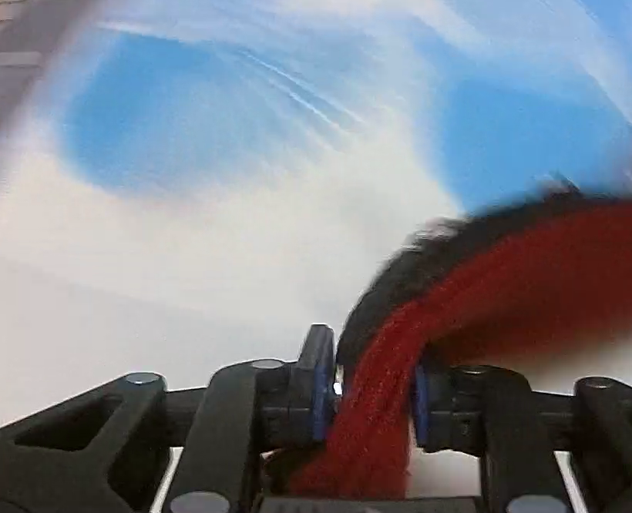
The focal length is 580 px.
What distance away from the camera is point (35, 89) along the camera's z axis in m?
0.444

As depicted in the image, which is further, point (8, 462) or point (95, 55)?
point (95, 55)

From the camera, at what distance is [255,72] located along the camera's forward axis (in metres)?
0.396

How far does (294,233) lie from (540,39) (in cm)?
22.3

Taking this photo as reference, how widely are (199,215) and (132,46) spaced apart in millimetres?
202

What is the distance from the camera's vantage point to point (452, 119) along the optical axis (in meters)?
0.340

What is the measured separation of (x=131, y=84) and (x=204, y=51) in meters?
0.063

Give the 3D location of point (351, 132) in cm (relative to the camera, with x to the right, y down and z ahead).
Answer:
(2.2, -7.7, 35.0)

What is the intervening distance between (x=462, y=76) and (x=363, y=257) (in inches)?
5.80

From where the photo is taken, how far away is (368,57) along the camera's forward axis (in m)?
0.382

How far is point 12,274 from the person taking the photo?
34.8cm

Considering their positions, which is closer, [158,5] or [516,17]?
[516,17]

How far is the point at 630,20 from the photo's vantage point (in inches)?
14.01

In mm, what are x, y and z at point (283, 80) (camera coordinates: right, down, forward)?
(-24, -121, 385)

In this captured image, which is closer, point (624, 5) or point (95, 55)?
point (624, 5)

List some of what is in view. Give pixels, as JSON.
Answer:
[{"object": "dark red sweater", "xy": [583, 262]}]

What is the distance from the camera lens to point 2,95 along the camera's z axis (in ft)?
1.475

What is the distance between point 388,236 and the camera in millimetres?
307
